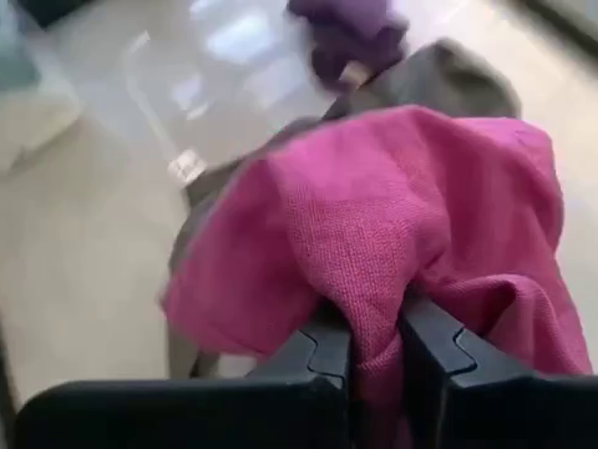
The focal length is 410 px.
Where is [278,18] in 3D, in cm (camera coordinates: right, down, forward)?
(-2.9, -30.0, 58.9)

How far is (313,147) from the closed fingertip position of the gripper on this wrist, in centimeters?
4.2

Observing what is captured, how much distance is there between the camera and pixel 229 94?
55.5cm

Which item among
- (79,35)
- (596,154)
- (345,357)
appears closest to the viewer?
(345,357)

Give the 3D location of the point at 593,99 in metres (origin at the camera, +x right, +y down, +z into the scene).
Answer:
(0.328, -0.140, 0.419)

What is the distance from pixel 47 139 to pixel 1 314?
0.721 ft

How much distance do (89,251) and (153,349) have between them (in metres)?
0.160

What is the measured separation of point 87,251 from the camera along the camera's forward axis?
0.514m

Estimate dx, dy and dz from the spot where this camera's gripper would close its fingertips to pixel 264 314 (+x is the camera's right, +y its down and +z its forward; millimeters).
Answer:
(-29, 7, 8)

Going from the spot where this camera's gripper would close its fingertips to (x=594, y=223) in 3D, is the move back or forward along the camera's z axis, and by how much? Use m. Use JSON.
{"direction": "forward", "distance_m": 0.262}

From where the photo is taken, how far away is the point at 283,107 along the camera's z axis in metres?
0.522

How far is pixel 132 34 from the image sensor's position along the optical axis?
65.6 centimetres

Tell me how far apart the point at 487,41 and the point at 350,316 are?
20.65 inches

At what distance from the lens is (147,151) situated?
55.2 centimetres

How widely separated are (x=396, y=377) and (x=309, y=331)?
2.1 centimetres

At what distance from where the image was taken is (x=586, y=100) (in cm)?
42.0

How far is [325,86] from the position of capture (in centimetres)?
51.3

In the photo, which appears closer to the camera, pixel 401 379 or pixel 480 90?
pixel 401 379

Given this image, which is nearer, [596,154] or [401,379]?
[401,379]

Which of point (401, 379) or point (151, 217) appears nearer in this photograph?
point (401, 379)

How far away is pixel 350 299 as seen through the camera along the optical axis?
0.260 ft

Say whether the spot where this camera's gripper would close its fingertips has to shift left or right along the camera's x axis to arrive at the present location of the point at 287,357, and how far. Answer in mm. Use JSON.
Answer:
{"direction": "left", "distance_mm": 22}

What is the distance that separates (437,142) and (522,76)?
432 mm

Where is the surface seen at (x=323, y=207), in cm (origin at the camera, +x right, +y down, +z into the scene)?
(0.6, -0.4, 9.2)

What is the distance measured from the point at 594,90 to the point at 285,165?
0.482 m

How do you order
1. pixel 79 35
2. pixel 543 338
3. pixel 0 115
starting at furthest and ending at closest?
1. pixel 79 35
2. pixel 0 115
3. pixel 543 338

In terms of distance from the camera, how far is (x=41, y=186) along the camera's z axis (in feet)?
1.886
